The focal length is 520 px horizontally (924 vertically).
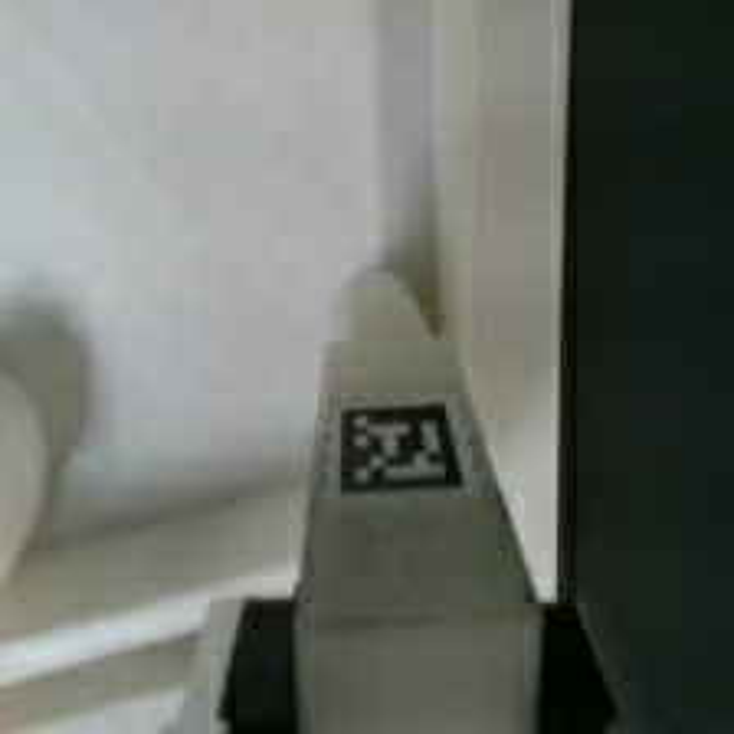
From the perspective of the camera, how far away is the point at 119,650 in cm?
14.2

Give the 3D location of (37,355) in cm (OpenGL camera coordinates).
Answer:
(-9.8, 0.1, -15.2)

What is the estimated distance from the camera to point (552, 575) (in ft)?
0.500

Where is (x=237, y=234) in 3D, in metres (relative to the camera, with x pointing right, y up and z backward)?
(-0.039, 0.021, -0.151)

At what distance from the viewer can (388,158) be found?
0.495ft

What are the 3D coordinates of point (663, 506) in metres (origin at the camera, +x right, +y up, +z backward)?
(0.103, -0.029, -0.184)

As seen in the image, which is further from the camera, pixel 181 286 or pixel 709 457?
pixel 709 457

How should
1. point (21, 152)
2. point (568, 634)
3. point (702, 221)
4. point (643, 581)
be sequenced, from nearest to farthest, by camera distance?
point (568, 634)
point (21, 152)
point (702, 221)
point (643, 581)

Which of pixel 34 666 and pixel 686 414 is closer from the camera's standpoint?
pixel 34 666

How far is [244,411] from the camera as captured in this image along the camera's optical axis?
0.161 metres

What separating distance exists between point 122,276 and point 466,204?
0.098 meters

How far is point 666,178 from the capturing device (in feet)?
0.528

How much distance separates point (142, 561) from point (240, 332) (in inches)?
1.88

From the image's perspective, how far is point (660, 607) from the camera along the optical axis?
192 millimetres

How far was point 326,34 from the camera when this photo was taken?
0.469 ft

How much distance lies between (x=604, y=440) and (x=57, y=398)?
0.174m

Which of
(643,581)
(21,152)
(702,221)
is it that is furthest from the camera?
(643,581)

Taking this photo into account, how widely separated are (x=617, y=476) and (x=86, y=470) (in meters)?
0.174

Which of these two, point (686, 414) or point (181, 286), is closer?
point (181, 286)

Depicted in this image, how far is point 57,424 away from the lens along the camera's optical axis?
0.512ft

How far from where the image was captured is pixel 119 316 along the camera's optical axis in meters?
0.152

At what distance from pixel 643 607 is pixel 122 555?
0.180 metres

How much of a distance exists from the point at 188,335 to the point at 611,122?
0.432 ft
